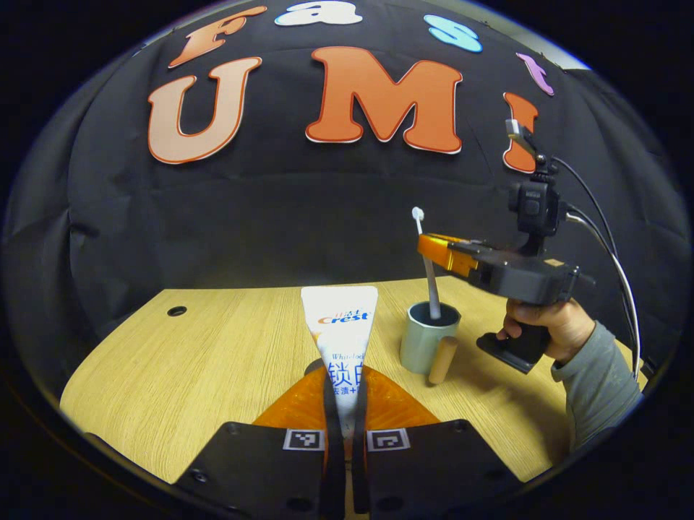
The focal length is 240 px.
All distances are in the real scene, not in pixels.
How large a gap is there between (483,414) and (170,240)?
0.828 m

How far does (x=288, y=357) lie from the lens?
1.161 ft

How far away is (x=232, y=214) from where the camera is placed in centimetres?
51.3

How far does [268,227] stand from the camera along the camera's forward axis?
1.785ft

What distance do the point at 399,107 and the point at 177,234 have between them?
0.695 meters

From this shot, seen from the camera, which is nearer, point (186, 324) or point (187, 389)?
point (187, 389)

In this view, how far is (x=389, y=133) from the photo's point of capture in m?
0.460

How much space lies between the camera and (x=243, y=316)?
47.2cm

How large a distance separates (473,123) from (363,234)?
48.8 centimetres

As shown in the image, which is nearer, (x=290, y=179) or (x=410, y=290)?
(x=290, y=179)

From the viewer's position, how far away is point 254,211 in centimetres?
52.0

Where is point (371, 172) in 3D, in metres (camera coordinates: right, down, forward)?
(0.058, -0.238, 0.508)

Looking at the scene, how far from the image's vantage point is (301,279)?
2.070ft

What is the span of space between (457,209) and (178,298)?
33.54 inches

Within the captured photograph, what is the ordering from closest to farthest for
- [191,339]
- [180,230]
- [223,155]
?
[191,339]
[223,155]
[180,230]

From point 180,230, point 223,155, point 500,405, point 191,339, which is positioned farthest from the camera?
point 180,230

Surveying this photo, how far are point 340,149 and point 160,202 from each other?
51.5 cm

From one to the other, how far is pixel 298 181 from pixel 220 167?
0.206m

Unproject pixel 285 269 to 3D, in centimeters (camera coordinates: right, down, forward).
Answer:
(-16.7, 3.0, 60.9)

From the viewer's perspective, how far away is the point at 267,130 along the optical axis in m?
0.425

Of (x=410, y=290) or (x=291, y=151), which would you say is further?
(x=410, y=290)

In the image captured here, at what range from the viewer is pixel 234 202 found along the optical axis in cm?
50.0

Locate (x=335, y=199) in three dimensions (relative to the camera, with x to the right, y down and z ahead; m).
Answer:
(-0.028, -0.165, 0.532)
